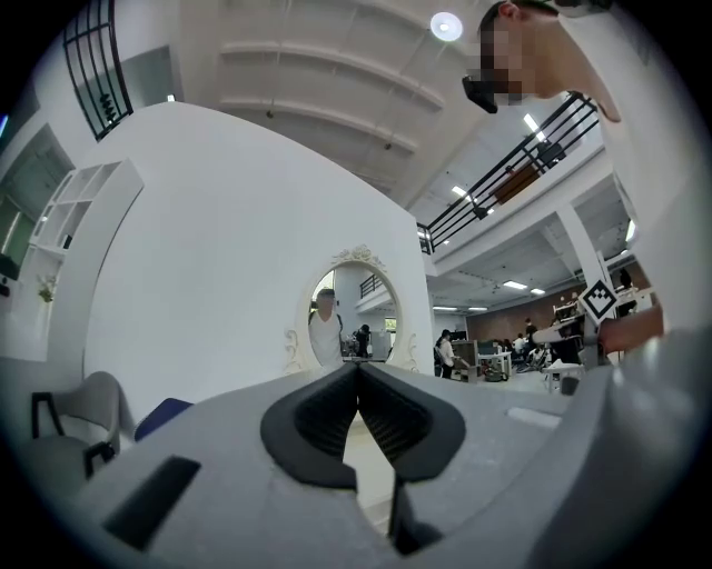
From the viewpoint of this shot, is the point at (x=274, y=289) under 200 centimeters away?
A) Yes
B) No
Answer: A) Yes
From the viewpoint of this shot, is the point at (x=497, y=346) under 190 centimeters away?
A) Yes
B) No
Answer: B) No
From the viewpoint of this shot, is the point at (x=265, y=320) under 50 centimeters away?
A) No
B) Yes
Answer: A) No
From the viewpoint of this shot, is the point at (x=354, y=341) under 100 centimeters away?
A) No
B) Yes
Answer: B) Yes
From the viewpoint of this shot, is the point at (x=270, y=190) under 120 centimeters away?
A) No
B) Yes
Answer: B) Yes
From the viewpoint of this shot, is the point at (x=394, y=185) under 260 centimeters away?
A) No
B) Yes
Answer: A) No
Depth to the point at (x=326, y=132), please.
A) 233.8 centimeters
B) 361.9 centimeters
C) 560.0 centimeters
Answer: B) 361.9 centimeters
